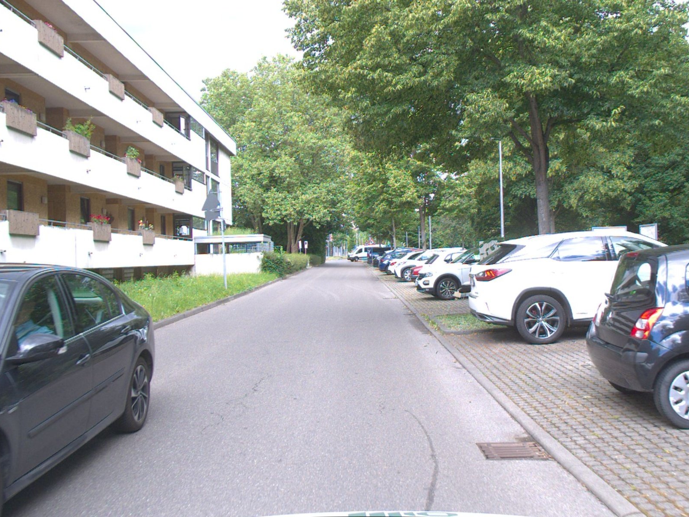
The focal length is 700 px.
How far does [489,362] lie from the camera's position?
9.68 metres

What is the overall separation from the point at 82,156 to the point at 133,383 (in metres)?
19.7

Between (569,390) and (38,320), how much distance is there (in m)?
5.24

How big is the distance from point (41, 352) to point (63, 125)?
24202 millimetres

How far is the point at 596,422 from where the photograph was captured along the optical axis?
6094mm

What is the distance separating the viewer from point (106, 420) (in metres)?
5.34

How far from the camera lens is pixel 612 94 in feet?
46.3

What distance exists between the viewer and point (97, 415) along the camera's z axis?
5.05 m

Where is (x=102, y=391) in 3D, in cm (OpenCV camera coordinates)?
(-170, 89, 495)

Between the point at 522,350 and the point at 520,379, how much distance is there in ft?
7.12

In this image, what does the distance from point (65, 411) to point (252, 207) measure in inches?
2651

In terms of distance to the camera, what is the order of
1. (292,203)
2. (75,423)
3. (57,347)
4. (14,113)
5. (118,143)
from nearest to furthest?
(57,347), (75,423), (14,113), (118,143), (292,203)

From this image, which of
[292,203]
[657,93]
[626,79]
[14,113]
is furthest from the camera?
[292,203]

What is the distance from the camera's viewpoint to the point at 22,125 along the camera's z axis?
63.3ft

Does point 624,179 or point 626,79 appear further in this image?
point 624,179

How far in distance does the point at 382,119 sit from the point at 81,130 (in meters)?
19.2

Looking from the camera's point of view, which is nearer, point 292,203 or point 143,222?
point 143,222

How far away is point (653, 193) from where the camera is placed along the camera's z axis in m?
41.2

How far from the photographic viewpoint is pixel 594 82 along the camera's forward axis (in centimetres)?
1255

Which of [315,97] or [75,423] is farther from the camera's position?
[315,97]

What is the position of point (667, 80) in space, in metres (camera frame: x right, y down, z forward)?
(6.28, -3.30, 13.31)

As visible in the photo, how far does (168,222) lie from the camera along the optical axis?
40315mm

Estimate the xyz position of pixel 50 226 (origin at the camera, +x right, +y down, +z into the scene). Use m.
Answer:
(-8.80, -0.91, 21.08)
